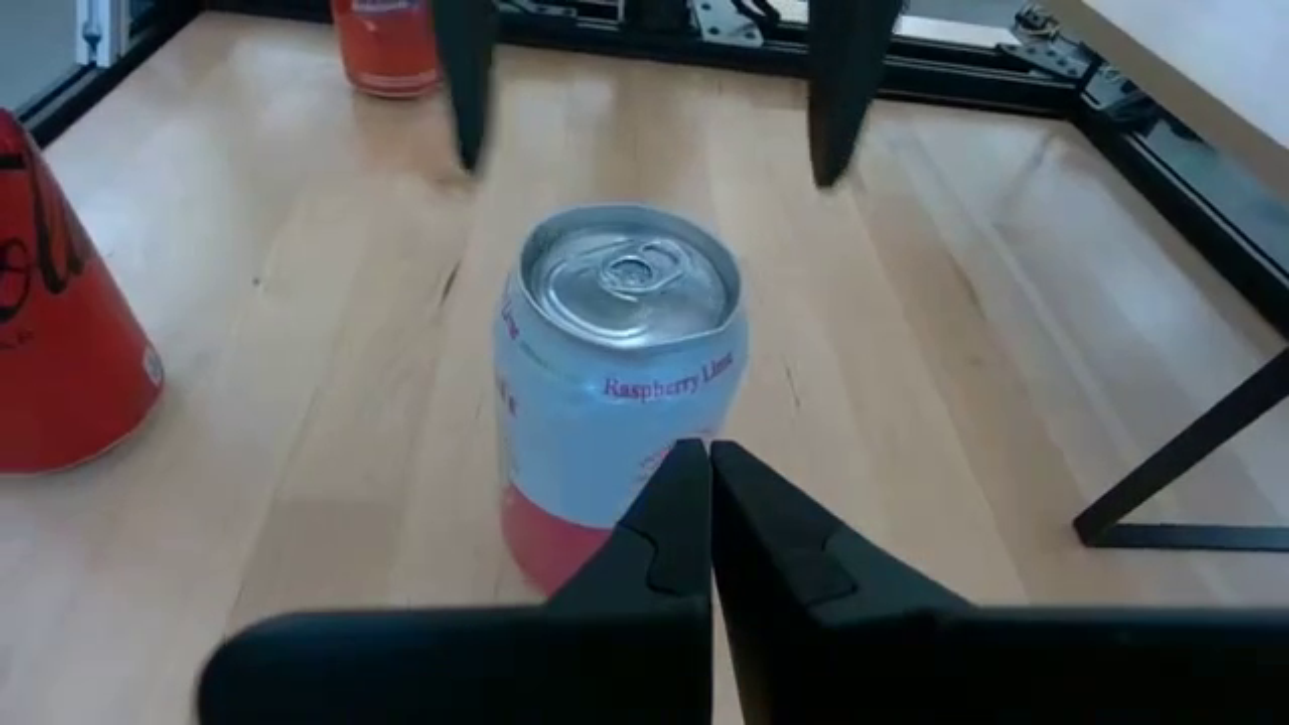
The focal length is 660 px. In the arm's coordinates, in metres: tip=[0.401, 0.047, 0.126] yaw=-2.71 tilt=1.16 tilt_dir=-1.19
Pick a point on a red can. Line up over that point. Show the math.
Red can: at (77, 359)
Where the gripper would land: (629, 723)
Error right in the image ~ -0.183 m
Error up in the image ~ 0.082 m
Image right, in the arm's axes = (cos(yaw), sin(yaw)) = (cos(-2.71), sin(-2.71)) = (-0.908, -0.418)
Image up, in the arm's axes = (-sin(yaw), cos(yaw)) = (0.418, -0.908)
Move = error right * image right + error up * image up = -0.183 * (-0.908, -0.418) + 0.082 * (0.418, -0.908) = (0.200, 0.002) m
Goal = tip + move = (0.401, 0.047) + (0.200, 0.002) = (0.601, 0.049) m
Distance to move = sqrt(0.200**2 + 0.002**2) = 0.200 m
Lined up already (within 0.02 m)? 0.200 >= 0.02, so no
